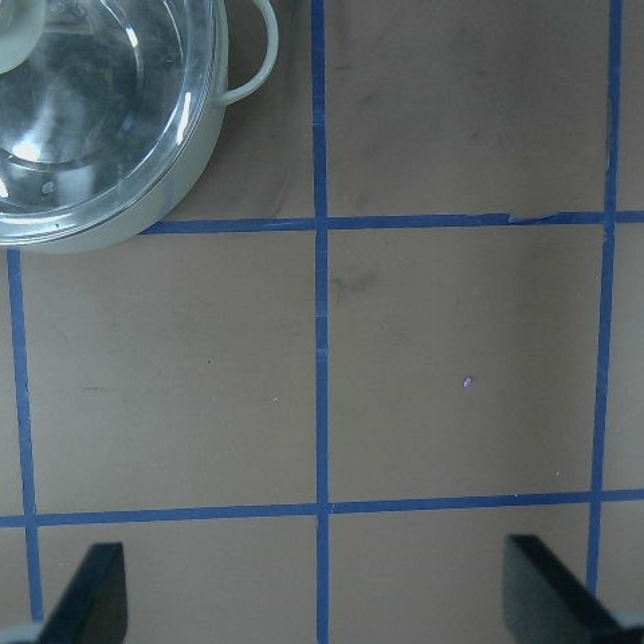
**Question:** I need to know whether the lid seen at x=99, y=149 is less than 60 centimeters from the hand's fingertips.
**Answer:** Yes.

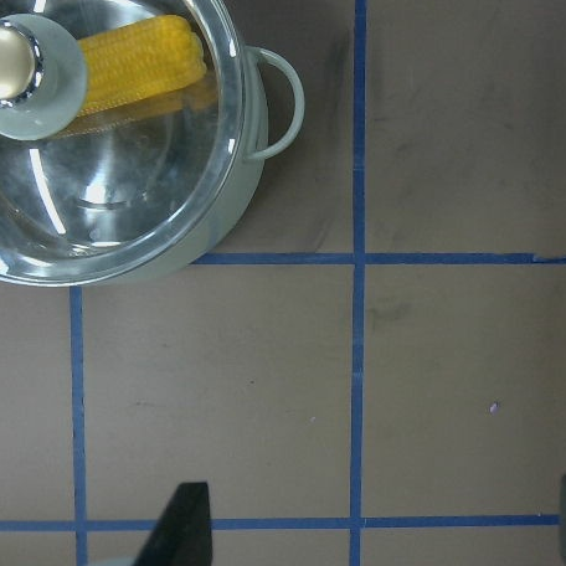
**Question:** I need to know whether the lid seen at x=99, y=191 is less than 16 centimeters from the hand's fingertips.
**Answer:** No.

